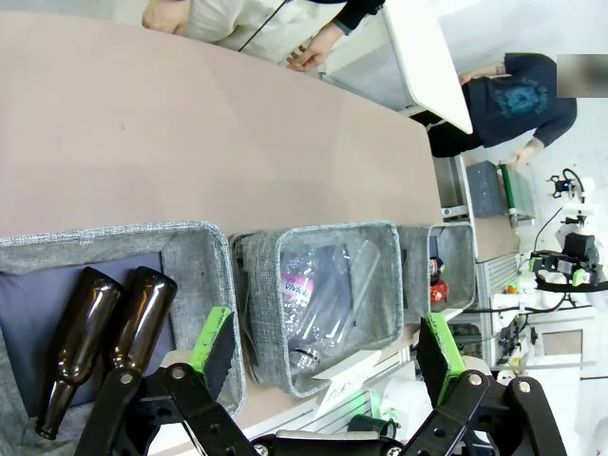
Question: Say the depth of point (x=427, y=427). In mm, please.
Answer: 75

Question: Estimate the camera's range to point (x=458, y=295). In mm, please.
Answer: 874

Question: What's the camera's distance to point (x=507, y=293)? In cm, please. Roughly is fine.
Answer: 180

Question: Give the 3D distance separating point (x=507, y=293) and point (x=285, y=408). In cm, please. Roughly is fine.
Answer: 180

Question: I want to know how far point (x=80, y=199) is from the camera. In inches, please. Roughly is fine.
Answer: 14

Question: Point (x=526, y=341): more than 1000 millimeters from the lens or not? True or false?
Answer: True.

